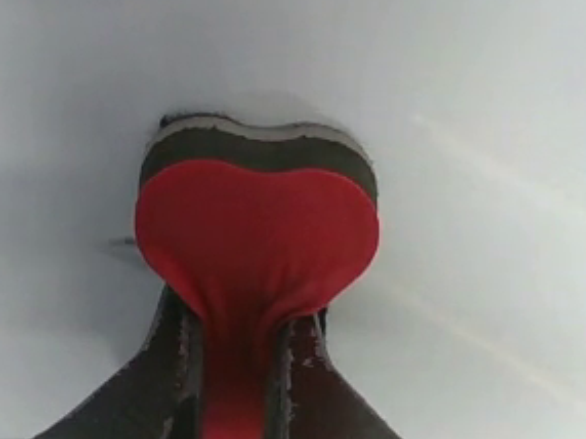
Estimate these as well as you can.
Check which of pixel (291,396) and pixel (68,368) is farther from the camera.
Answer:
Pixel (68,368), by depth.
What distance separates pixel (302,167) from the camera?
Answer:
12.1cm, roughly.
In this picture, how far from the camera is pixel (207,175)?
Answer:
It's about 12.0cm away.
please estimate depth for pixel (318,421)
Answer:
Maybe 9.1cm.
